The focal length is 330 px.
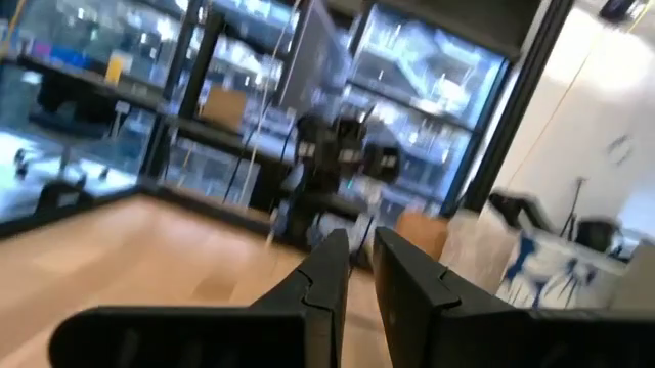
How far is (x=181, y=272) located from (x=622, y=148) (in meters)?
3.70

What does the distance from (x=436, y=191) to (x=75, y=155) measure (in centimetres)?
347.1

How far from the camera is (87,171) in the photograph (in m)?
2.82

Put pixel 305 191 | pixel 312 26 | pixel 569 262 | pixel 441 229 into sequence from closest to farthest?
pixel 569 262, pixel 441 229, pixel 305 191, pixel 312 26

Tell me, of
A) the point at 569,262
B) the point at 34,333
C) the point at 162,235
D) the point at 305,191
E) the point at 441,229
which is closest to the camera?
the point at 569,262

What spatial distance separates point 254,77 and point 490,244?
3.02 metres

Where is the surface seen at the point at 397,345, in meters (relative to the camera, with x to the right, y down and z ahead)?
(0.016, 0.039, 0.081)

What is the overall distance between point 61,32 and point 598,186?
5022mm

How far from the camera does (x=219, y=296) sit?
47.6 cm

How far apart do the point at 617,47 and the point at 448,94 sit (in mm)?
1369

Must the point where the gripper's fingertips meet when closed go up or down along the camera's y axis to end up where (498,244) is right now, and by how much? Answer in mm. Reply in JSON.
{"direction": "down", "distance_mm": 37}

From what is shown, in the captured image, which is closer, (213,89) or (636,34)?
(213,89)

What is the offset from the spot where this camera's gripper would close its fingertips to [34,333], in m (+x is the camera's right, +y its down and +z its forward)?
(-0.287, 0.118, 0.197)

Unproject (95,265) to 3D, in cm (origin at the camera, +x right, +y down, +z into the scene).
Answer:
(-31.4, 10.4, 43.7)

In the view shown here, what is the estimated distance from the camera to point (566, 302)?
233mm

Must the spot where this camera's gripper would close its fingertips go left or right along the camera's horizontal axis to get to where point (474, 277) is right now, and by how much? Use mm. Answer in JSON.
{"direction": "right", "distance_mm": 134}

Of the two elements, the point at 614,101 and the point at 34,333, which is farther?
the point at 614,101

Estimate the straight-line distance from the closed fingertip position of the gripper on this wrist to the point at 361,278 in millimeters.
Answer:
675

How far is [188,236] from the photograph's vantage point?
63.2 cm

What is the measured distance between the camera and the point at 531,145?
9.790ft

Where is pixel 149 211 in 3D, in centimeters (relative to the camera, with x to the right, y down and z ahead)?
(-37.1, 4.9, 67.6)

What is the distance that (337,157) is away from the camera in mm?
557

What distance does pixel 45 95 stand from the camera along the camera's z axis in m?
2.45

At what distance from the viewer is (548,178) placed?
9.858ft

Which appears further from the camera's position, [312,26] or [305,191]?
[312,26]

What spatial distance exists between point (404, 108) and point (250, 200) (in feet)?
8.59

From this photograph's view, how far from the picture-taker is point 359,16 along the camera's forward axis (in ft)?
10.26
